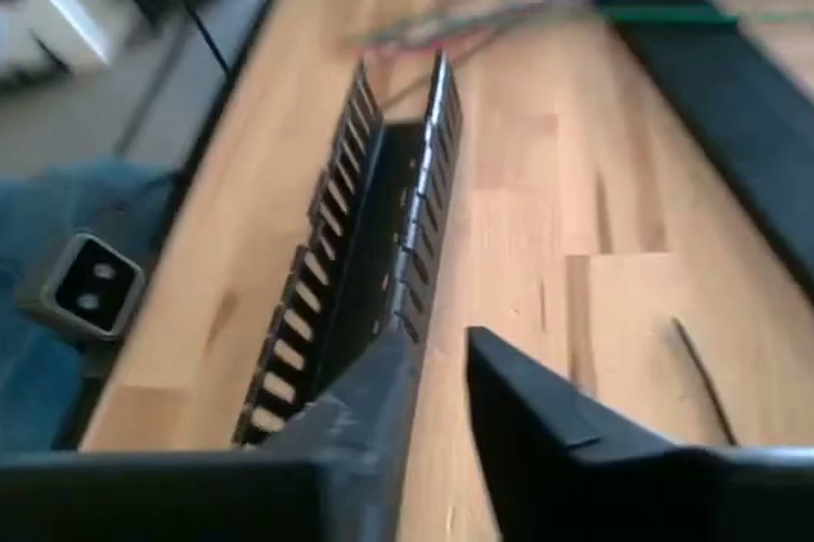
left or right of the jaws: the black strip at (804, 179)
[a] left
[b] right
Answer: [b] right
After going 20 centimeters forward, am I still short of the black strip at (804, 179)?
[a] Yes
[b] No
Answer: [b] No
